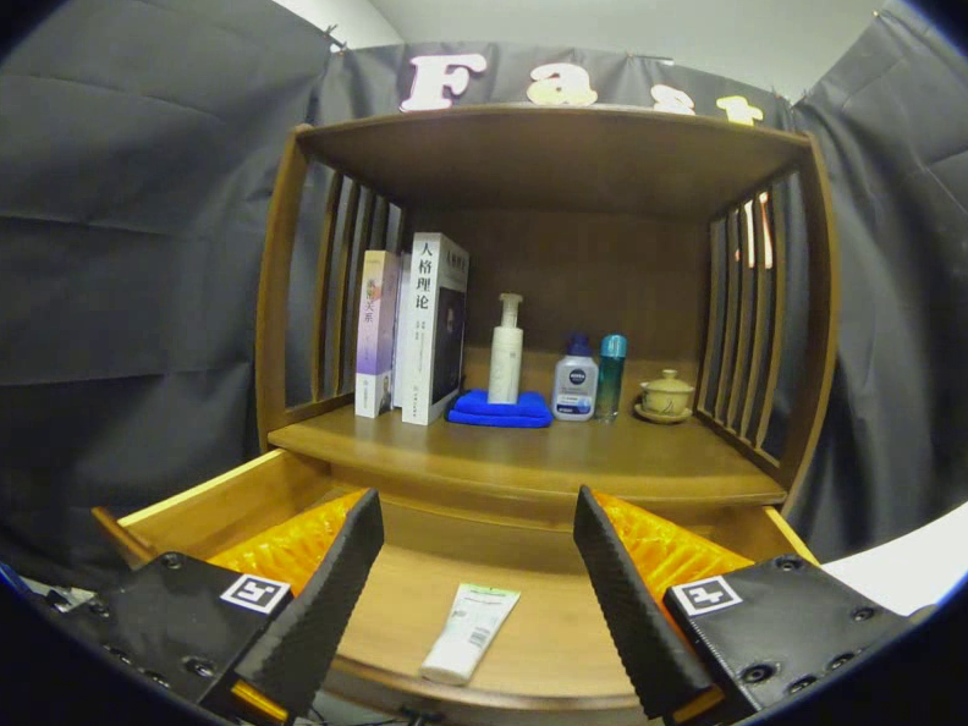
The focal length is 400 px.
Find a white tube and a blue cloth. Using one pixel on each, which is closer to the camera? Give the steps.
White tube: at (483, 605), depth ≈ 27.6 cm
Blue cloth: at (483, 413), depth ≈ 51.1 cm
Compare the depths: 27.6 < 51.1
Answer: white tube
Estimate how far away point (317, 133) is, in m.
0.365
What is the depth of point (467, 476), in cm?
34.2
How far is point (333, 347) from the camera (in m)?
0.515
